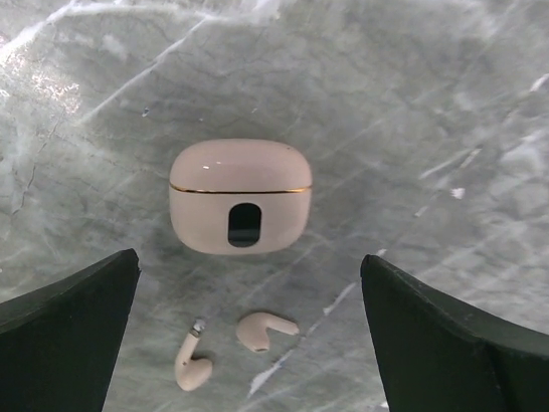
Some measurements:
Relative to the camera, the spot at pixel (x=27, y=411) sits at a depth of 8 centimeters.
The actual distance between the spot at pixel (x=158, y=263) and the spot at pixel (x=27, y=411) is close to 9 centimeters.
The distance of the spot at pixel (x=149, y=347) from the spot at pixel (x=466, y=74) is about 19 centimeters.
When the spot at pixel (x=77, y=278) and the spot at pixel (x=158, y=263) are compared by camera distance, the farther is the spot at pixel (x=158, y=263).
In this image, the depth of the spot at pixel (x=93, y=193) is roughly 15 centimeters.
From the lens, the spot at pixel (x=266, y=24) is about 14 centimeters away.
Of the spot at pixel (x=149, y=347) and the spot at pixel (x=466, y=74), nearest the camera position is the spot at pixel (x=466, y=74).
